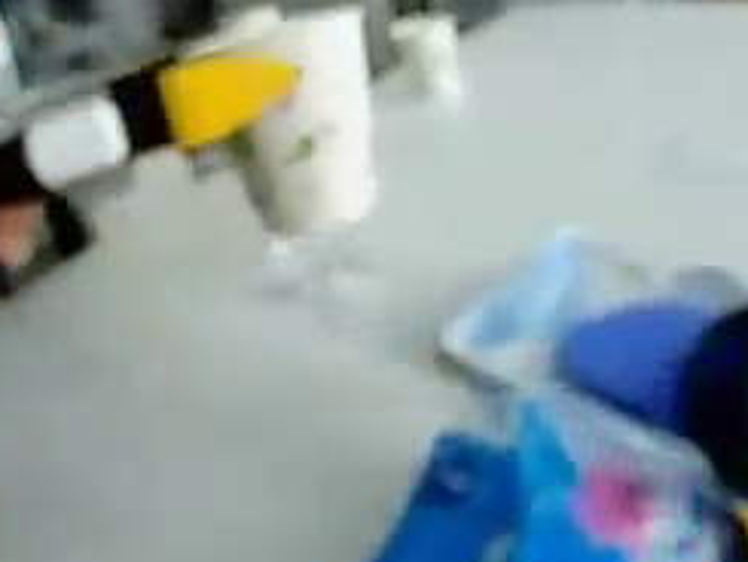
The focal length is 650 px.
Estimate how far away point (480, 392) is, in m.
0.29
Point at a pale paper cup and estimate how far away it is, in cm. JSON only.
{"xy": [306, 169], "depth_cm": 24.9}
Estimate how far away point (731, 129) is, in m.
0.44
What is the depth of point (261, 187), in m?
0.26
